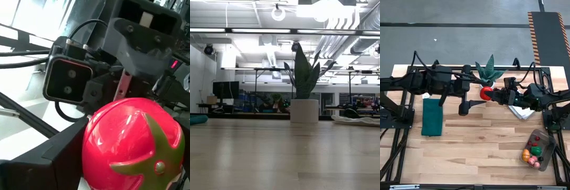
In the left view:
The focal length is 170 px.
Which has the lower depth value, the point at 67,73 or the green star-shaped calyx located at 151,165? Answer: It looks like the green star-shaped calyx located at 151,165 is nearer.
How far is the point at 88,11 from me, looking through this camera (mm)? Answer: The camera is 3295 millimeters from the point at 88,11.
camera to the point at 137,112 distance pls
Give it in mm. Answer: That's 79 millimeters.
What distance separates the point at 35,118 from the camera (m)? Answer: Somewhere near 0.673 meters.
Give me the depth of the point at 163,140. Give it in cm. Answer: About 7.3 centimeters.
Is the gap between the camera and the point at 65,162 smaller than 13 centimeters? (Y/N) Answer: Y
